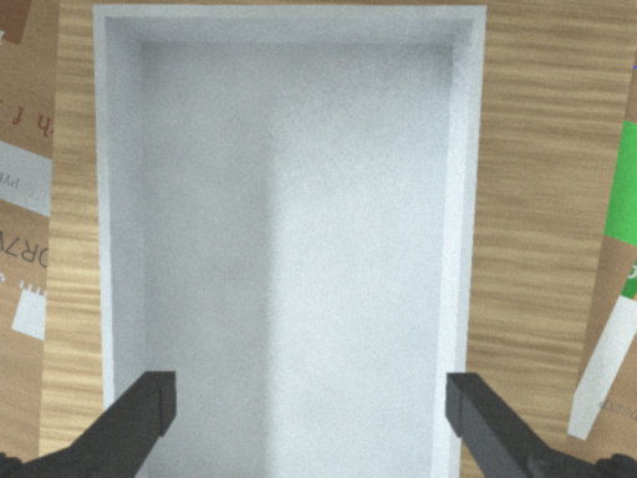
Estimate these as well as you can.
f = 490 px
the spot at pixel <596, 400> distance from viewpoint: 25.8 cm
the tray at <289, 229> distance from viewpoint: 25.4 cm
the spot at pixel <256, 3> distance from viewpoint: 24.5 cm
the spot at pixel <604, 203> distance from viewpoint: 24.6 cm
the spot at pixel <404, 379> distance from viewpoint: 25.9 cm
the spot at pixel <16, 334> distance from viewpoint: 27.2 cm
